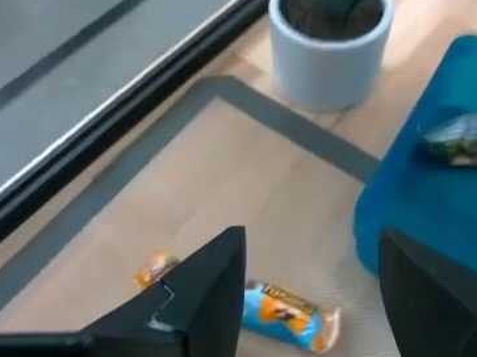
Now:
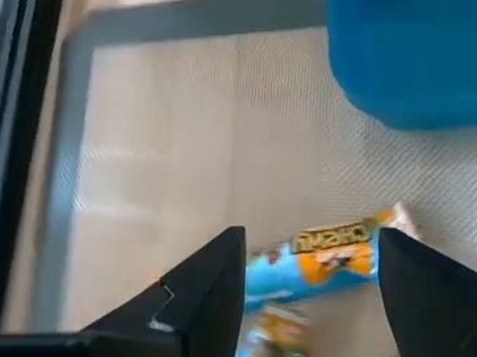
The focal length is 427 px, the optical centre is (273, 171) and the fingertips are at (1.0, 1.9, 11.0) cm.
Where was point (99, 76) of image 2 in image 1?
[205, 114]
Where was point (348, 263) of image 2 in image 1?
[289, 319]
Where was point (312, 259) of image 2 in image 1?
[271, 302]
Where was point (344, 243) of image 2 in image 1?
[296, 306]
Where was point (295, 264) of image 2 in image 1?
[259, 299]
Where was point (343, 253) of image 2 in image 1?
[291, 310]
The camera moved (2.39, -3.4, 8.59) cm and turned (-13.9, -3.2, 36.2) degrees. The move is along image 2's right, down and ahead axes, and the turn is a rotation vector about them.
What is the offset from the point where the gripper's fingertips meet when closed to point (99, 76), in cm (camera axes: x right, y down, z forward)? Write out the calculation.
Match in image 1: (205, 114)
Lens distortion: small
Without the rotation = (205, 114) rotated by (13.9, 3.2, -36.2) degrees = (171, 59)
Parallax in x = 171 - 99 = 72 px
Pixels from centre = 171 - 273 = -102 px
Depth = (focal length * move right - pixels from centre * move ahead) / parallax = (427 * 2.39 - (-102) * 8.59) / 72 = (1020.53 - (-876.18)) / 72 = 1896.71 / 72 = 26.3 cm
Right of the camera = (x - centre x) * depth / focal length = (99 - 273) * 26.3 / 427 = -10.7 cm
Down from the camera = (y - centre y) * depth / focal length = (76 - 171) * 26.3 / 427 = -5.9 cm
From the fingertips = (right, down, depth) - fingertips = (-10.7, -5.9, 26.3) - (1.0, 1.9, 11.0) = (-11.7, -7.8, 15.3) cm
Between the fingers? no
